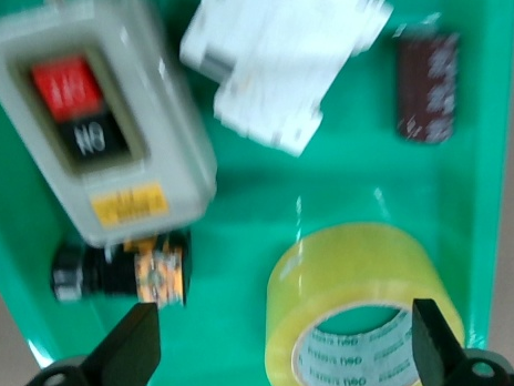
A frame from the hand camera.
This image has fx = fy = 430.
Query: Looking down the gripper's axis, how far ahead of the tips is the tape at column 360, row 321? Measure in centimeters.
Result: 12.1 centimeters
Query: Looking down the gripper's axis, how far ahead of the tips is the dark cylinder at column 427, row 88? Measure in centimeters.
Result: 3.9 centimeters
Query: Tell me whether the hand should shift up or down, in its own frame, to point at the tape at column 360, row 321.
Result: Down
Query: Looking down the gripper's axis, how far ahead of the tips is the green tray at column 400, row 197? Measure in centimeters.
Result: 8.9 centimeters
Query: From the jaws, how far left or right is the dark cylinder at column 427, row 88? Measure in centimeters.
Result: 6.1 centimeters right
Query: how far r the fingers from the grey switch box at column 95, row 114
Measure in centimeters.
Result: 10.4 centimeters
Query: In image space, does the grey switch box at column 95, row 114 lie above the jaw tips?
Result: Yes
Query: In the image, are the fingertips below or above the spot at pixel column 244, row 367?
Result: Above
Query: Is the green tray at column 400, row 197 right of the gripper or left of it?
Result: Right
